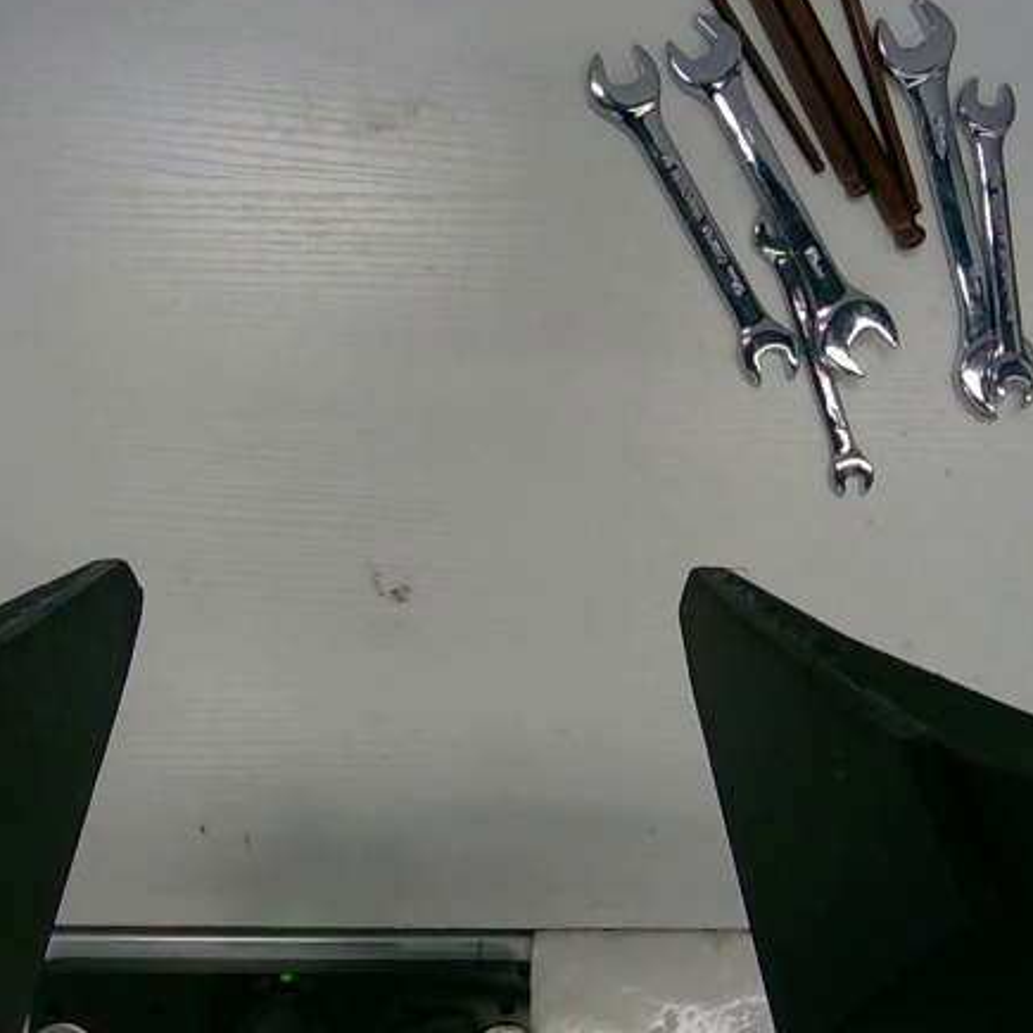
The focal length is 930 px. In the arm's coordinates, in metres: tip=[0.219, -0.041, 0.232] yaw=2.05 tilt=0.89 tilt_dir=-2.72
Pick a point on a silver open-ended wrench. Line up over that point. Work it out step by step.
Silver open-ended wrench: pixel (917, 65)
Going straight down, the gripper lands at: (384, 522)
Gap right in the image ~ 0.212 m
Gap up in the image ~ 0.185 m
Image right, in the arm's axes = (cos(yaw), sin(yaw)) = (cos(2.05), sin(2.05)) = (-0.461, 0.887)
Image up, in the arm's axes = (-sin(yaw), cos(yaw)) = (-0.887, -0.461)
Move = gap right * image right + gap up * image up = 0.212 * (-0.461, 0.887) + 0.185 * (-0.887, -0.461) = (-0.262, 0.103) m
Goal = tip + move = (0.219, -0.041) + (-0.262, 0.103) = (-0.043, 0.062) m
Distance to move = sqrt((-0.262)**2 + 0.103**2) = 0.282 m
Lined up to begin with (within 0.02 m)? 0.282 >= 0.02, so no
